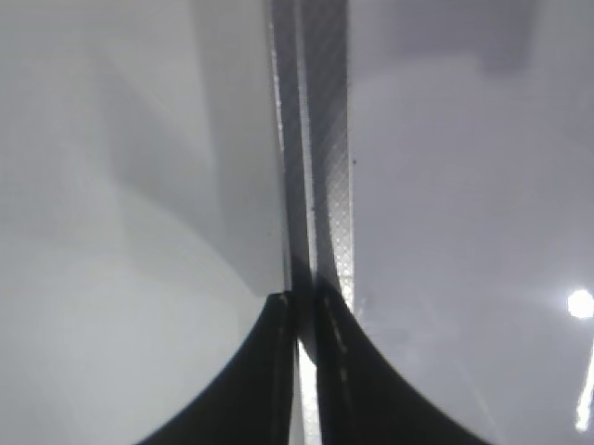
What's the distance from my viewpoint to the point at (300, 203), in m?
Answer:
0.126 m
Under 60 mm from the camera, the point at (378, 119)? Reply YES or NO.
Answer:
NO
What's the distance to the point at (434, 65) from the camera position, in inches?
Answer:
4.7 in
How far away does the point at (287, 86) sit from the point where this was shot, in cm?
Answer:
11.6 cm
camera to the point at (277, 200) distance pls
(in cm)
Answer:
12.9 cm
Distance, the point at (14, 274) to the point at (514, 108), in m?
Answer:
0.150 m
